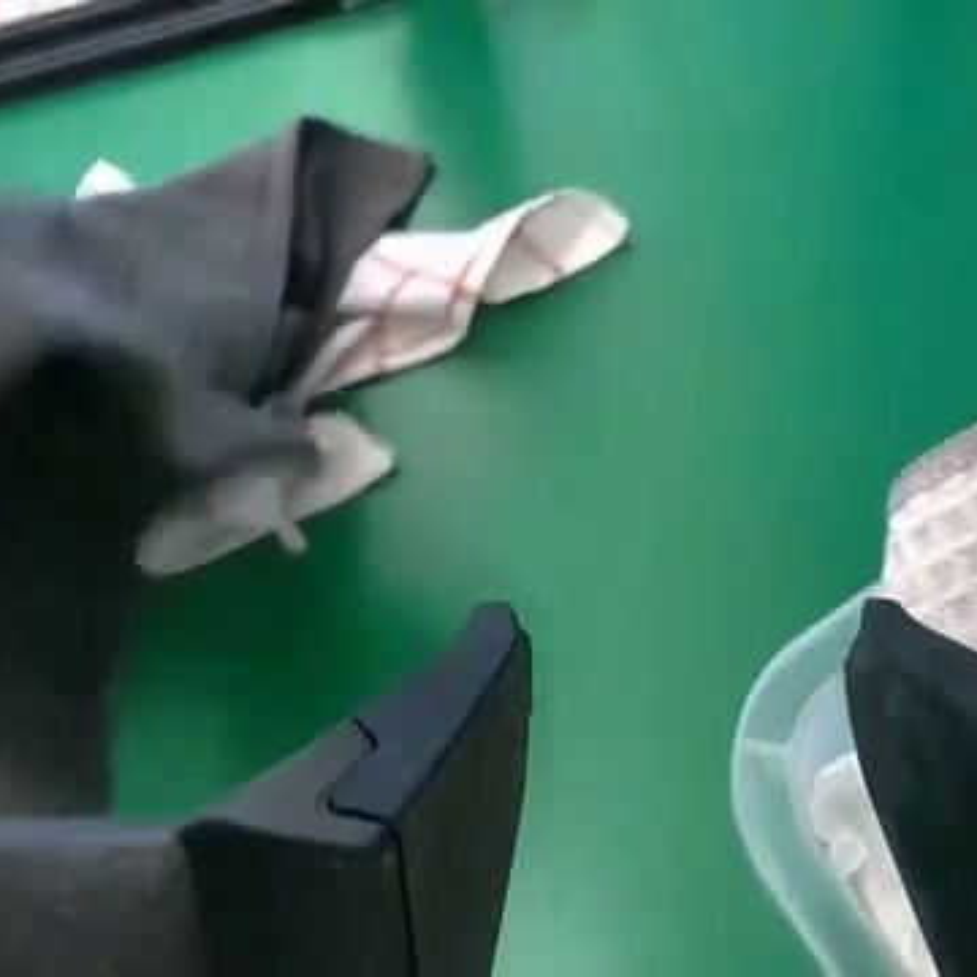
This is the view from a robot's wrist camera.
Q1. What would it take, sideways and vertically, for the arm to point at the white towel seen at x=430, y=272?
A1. Left by 9.6 cm; up by 1.2 cm.

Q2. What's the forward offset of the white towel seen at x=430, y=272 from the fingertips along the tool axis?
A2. 34.0 cm.

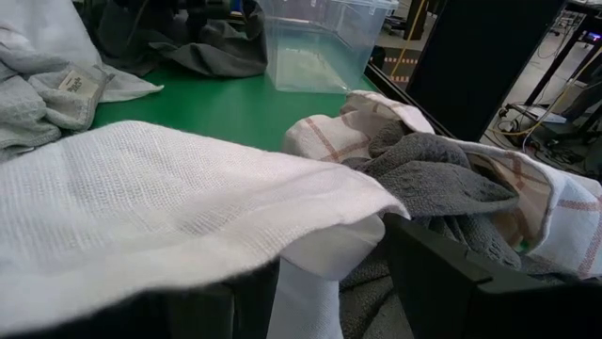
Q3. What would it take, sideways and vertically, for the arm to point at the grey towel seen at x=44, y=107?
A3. Left by 27.5 cm; up by 0.8 cm.

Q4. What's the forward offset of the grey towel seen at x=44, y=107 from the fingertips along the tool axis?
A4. 21.4 cm.

